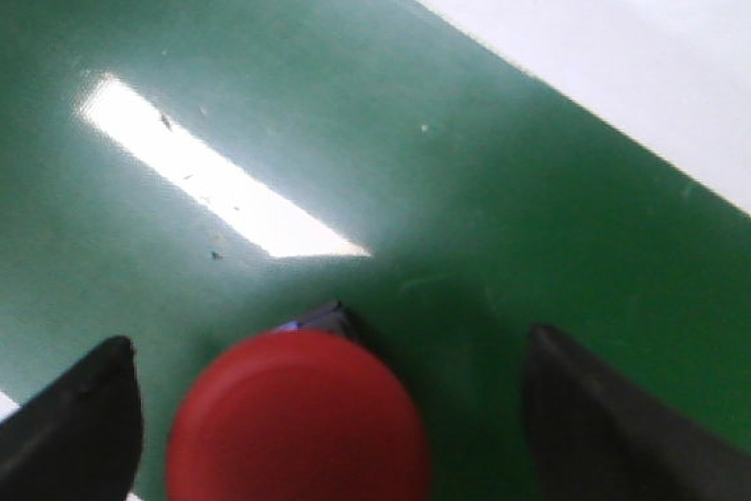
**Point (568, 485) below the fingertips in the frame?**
yes

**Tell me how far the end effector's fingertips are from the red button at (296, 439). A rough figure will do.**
2 cm

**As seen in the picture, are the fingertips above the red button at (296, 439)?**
yes

